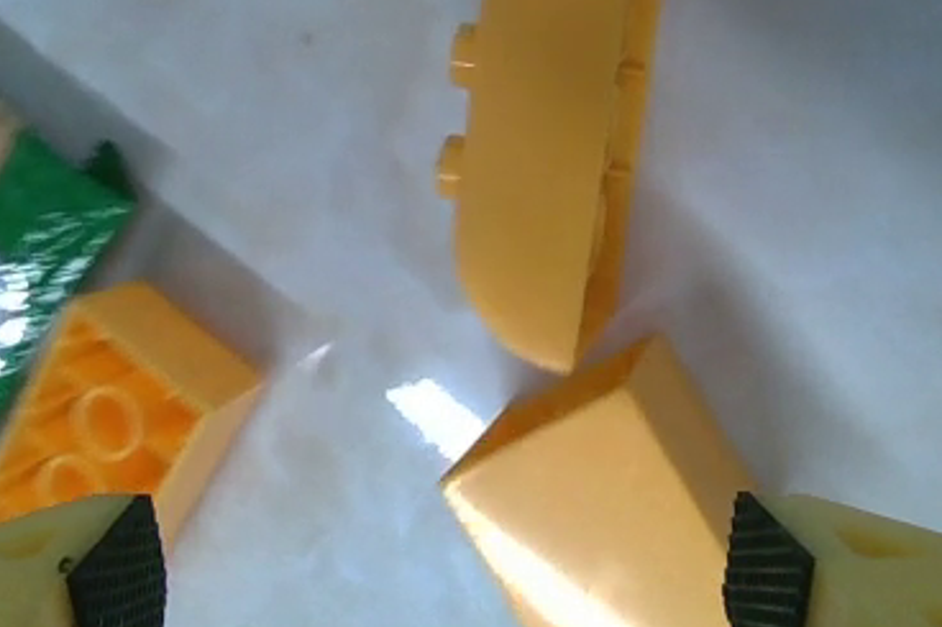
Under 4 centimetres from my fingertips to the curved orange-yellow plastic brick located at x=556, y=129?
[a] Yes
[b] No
b
